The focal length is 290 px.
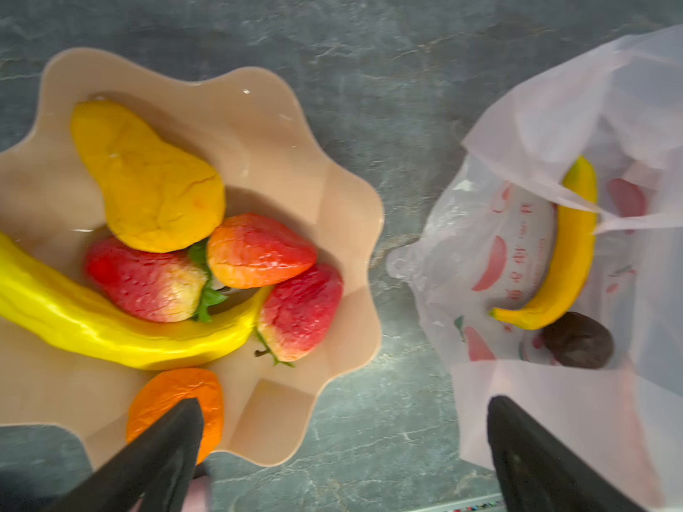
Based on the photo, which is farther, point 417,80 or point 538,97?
point 417,80

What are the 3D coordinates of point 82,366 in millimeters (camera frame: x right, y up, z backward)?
(-173, -69, -188)

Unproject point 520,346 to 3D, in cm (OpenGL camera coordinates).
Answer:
(21.2, -10.1, -34.9)

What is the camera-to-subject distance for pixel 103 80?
0.482 ft

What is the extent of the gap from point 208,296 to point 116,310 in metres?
0.05

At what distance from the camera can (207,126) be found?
0.19 meters

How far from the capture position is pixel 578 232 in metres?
0.33

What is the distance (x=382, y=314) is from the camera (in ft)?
0.94

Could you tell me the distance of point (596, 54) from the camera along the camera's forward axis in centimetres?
17.4

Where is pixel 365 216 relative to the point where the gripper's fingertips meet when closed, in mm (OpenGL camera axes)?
(19, 75, -105)

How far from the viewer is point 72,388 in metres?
0.18

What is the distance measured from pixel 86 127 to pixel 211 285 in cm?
10.9

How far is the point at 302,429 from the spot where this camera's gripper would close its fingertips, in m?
0.13

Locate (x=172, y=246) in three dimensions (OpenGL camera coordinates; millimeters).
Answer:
(-100, 5, -166)

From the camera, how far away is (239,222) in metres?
0.19

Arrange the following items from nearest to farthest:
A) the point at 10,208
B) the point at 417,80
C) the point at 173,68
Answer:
the point at 10,208 < the point at 173,68 < the point at 417,80

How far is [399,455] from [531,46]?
427mm

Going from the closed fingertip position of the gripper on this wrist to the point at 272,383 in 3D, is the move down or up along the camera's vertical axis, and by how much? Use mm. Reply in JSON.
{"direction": "down", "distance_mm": 46}

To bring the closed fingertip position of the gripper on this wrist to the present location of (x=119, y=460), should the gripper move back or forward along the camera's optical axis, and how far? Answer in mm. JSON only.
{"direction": "back", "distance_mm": 29}

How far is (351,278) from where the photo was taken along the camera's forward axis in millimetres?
222

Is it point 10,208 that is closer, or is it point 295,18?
point 10,208

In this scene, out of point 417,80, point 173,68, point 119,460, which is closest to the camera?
point 119,460

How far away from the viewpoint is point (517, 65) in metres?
0.29

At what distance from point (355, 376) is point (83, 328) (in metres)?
0.22

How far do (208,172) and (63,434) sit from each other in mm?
228

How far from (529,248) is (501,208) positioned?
0.07 meters

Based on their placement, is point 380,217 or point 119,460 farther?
point 380,217
